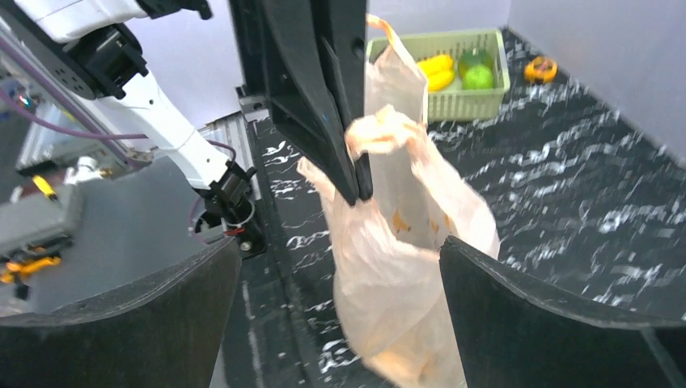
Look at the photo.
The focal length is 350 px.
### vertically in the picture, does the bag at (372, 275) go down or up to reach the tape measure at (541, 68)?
Up

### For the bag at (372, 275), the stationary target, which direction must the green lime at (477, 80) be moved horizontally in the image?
Left

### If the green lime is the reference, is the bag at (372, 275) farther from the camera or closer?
Closer

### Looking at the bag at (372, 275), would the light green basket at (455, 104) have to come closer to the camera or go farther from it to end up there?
Closer

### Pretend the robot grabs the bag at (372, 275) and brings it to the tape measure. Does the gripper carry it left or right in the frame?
Right

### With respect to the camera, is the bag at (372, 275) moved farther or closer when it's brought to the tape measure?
Farther

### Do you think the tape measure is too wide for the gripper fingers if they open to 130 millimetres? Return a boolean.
False

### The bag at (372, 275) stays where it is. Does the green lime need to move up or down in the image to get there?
Down

